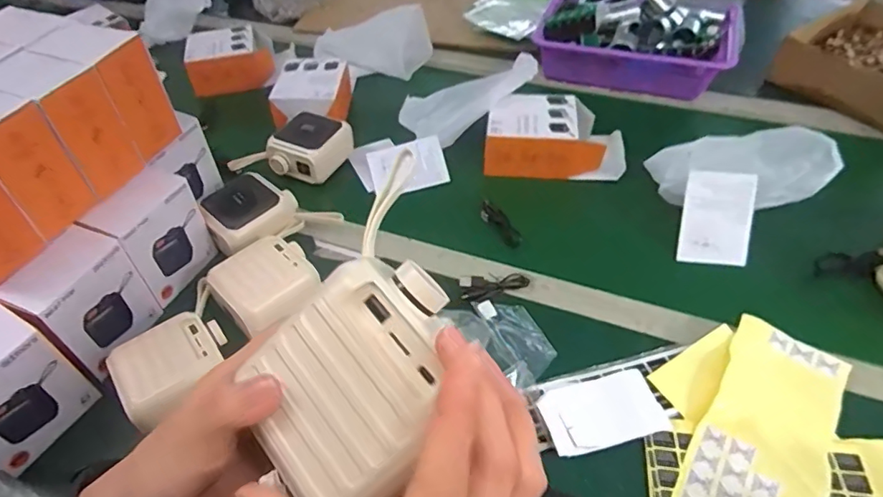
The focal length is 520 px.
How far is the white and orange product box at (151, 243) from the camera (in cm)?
56.2
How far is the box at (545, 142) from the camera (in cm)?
68.0
